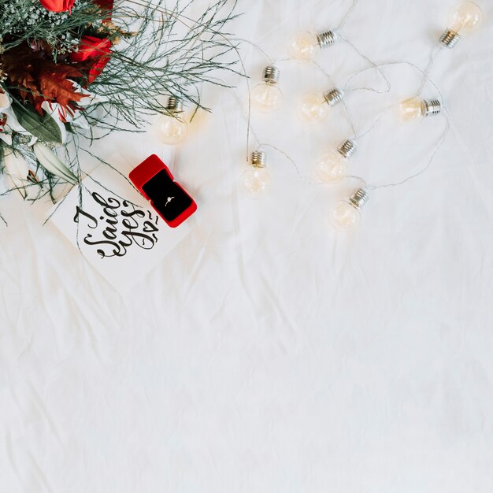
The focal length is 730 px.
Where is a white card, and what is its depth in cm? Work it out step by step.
Position in the image: (116, 227)
Endpoints: (72, 190), (157, 264)
Size in the image = sqrt((157 - 72)**2 + (264 - 190)**2) = 113 px
Actual size ~ 16.1 cm
Depth = focal length * actual size / size in the image = 730 * 16.1 / 113 = 104.0 cm
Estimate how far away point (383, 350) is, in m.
1.018
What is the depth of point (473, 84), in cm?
100.5
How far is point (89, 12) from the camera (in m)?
0.856
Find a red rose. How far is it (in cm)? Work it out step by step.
Position in the image: (93, 55)
Endpoints: (90, 83), (94, 38)
Size in the image = sqrt((94 - 90)**2 + (83 - 38)**2) = 45 px
Actual size ~ 5.2 cm
Depth = focal length * actual size / size in the image = 730 * 5.2 / 45 = 84.4 cm
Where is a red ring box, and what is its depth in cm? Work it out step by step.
Position in the image: (162, 190)
Endpoints: (139, 164), (186, 219)
Size in the image = sqrt((186 - 139)**2 + (219 - 164)**2) = 72 px
Actual size ~ 10.0 cm
Depth = focal length * actual size / size in the image = 730 * 10.0 / 72 = 101.4 cm
